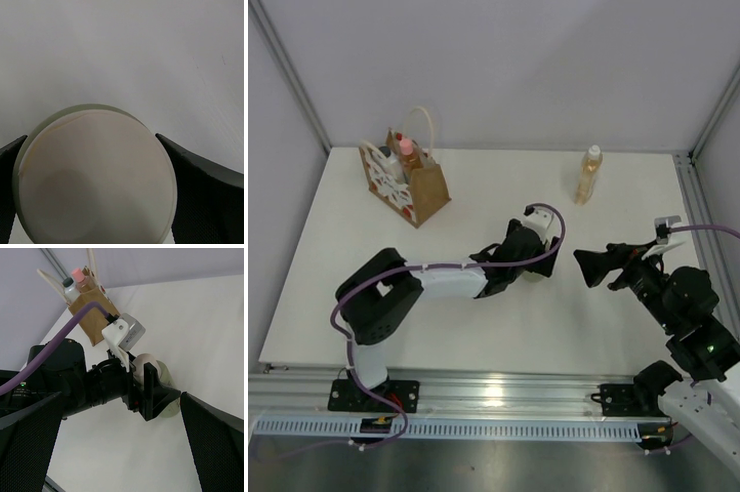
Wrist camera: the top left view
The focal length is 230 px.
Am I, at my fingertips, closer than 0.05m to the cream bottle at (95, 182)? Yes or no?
No.

